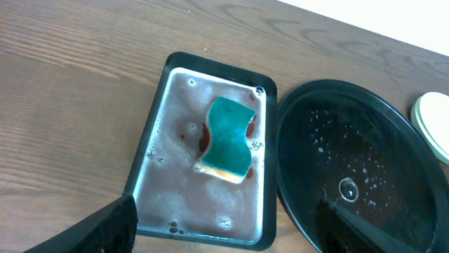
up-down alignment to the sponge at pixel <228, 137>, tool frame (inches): 3.5 down
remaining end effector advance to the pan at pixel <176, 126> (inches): 9.3
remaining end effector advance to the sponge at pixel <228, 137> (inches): 8.7
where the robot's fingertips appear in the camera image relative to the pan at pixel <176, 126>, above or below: below
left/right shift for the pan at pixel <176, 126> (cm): 7.4 to the left
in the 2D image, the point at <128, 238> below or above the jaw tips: below
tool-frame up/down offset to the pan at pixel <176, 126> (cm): 7.8 down
